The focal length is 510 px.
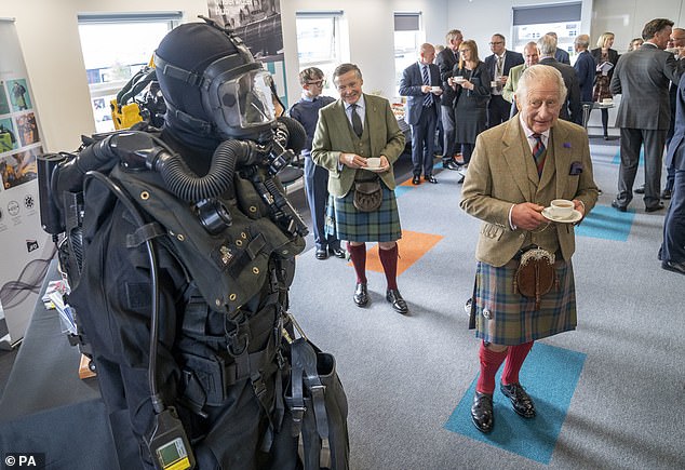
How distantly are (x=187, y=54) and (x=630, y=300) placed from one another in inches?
129

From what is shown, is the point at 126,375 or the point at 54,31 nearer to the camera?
the point at 126,375

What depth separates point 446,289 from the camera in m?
3.66

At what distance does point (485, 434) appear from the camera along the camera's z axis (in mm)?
2258

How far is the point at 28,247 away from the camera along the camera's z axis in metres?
3.34

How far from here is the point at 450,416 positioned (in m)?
2.39

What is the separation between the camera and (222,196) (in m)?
1.15

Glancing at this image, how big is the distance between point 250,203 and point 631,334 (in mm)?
2672

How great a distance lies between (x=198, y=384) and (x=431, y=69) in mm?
5663

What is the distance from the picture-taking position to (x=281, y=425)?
4.24 ft

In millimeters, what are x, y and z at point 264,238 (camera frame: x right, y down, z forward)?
(-182, 8, 1178)

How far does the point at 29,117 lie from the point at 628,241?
4.64 meters

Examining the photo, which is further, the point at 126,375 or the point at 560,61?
the point at 560,61

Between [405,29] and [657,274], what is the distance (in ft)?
20.9

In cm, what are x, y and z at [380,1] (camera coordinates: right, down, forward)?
(57, -347, 755)

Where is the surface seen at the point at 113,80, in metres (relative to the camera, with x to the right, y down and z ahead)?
(-2.03, -1.37, 4.50)

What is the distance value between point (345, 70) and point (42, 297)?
6.71 ft

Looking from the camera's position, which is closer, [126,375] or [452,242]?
[126,375]

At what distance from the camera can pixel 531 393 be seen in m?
2.51

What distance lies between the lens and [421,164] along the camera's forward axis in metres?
6.28

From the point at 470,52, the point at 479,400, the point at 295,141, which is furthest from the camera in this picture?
the point at 470,52

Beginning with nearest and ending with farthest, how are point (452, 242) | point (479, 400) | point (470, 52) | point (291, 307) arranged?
point (479, 400)
point (291, 307)
point (452, 242)
point (470, 52)

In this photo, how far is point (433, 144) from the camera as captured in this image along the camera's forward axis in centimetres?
638
